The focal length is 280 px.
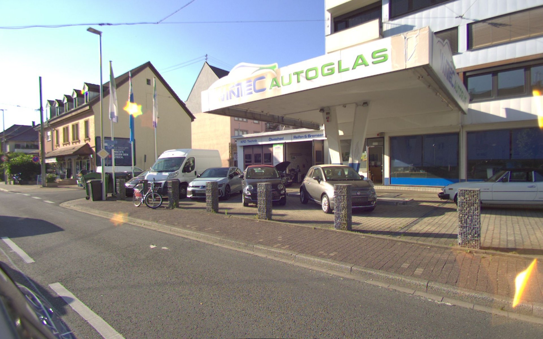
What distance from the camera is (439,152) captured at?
14888 millimetres

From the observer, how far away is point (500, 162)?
13247 mm

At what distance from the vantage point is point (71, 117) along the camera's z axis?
1204 inches

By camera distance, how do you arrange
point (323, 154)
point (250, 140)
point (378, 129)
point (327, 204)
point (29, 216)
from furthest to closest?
point (250, 140)
point (323, 154)
point (378, 129)
point (29, 216)
point (327, 204)

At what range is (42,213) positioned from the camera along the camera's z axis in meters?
11.2

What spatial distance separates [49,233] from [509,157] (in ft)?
58.8

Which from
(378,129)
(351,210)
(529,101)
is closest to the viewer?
(351,210)

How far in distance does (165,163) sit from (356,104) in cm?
1011

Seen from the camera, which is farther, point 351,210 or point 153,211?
point 153,211

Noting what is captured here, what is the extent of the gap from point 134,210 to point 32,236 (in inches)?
148

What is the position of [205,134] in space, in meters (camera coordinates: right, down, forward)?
(-9.74, -5.27, 44.66)

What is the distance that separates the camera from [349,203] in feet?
20.1

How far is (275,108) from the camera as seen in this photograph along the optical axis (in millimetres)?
12475

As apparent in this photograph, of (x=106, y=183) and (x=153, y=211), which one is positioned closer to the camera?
(x=153, y=211)

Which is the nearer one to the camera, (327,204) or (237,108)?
(327,204)

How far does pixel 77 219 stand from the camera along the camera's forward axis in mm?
9586

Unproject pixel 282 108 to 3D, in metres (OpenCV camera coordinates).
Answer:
(0.66, -2.60, 12.49)

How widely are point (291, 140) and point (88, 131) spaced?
68.5 ft

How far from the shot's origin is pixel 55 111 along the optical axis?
38.1 metres

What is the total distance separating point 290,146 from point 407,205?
45.9 ft

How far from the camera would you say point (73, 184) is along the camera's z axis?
98.0ft

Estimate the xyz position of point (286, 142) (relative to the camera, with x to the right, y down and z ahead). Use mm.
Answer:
(1444, -1945, 21728)

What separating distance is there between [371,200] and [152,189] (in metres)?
8.02
